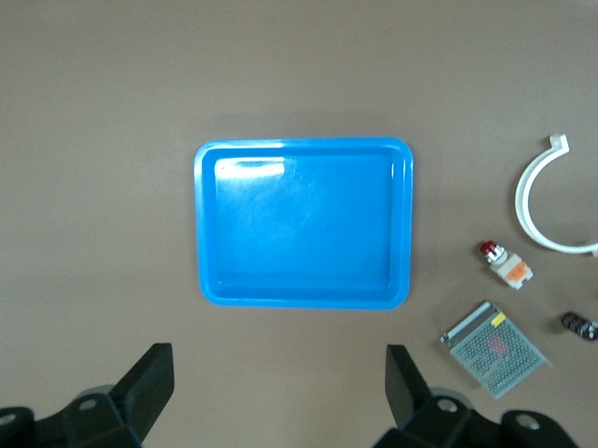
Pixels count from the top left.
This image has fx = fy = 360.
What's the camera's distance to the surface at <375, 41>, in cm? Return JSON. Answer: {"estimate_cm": 54.3}
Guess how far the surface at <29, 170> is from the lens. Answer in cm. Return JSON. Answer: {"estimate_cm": 61.2}
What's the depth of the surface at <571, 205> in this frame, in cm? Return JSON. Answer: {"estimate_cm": 55.4}
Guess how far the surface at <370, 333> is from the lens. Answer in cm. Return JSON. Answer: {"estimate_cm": 60.6}
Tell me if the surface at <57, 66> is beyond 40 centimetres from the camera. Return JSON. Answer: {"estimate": true}
